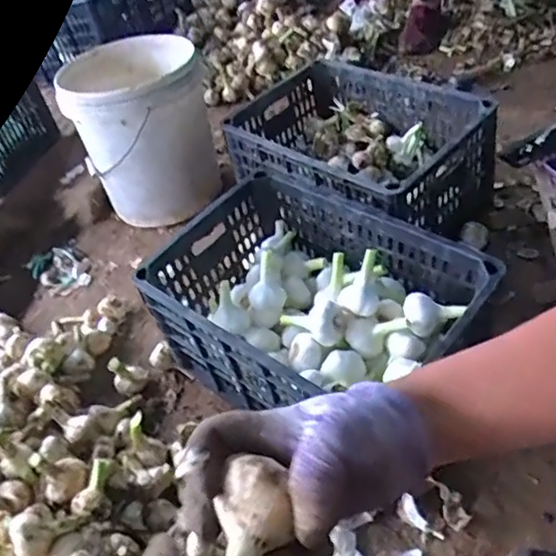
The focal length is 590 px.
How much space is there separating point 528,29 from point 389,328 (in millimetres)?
1432

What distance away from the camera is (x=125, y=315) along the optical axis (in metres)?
1.143

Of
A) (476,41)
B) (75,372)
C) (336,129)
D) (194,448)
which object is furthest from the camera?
(476,41)

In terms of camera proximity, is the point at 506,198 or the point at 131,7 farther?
the point at 131,7

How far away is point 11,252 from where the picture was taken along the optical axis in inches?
51.72

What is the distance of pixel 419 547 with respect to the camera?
2.464 feet

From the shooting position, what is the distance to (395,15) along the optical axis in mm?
2035

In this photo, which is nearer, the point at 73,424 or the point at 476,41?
the point at 73,424

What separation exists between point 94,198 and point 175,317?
69.4 centimetres

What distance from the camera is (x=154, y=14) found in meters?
2.086

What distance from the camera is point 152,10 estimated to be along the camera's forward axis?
2075 millimetres

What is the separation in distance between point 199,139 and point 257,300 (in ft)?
1.857

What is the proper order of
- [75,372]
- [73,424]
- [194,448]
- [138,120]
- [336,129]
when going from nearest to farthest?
[194,448]
[73,424]
[75,372]
[138,120]
[336,129]

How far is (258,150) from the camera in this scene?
1112 mm

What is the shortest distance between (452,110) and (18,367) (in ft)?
2.935

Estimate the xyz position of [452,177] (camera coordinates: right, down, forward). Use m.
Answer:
(0.310, -0.178, 1.055)

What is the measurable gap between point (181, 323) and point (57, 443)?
0.248m

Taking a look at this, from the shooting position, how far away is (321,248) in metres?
1.024

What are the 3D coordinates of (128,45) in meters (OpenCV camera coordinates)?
(-0.340, -0.527, 1.344)

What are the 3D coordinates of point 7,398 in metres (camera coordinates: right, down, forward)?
(-0.428, 0.190, 0.938)

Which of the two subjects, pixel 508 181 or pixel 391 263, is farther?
pixel 508 181

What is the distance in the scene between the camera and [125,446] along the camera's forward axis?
2.996 ft

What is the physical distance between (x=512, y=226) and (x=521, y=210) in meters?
0.049
